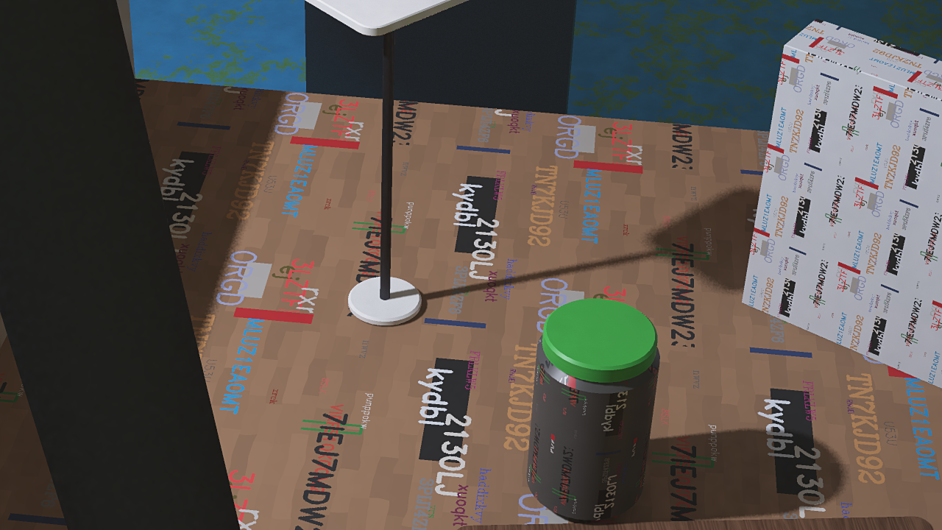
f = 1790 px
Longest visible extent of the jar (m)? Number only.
0.16
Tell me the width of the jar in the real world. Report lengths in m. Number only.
0.09
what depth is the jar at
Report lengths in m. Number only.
1.26
